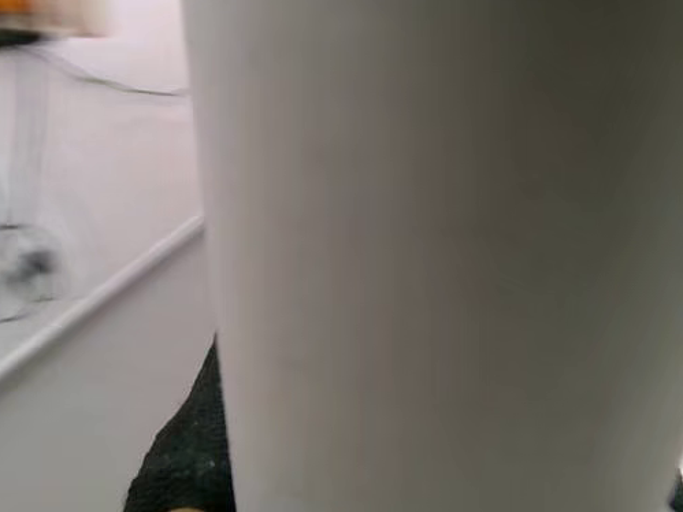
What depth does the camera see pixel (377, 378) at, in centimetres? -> approximately 4.9 centimetres
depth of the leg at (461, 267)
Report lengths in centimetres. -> approximately 4.7 centimetres
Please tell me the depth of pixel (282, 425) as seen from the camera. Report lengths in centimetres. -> approximately 6.1 centimetres
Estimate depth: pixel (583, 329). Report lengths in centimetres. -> approximately 5.1 centimetres
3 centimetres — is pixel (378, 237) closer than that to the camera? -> no
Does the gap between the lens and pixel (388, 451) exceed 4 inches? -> no
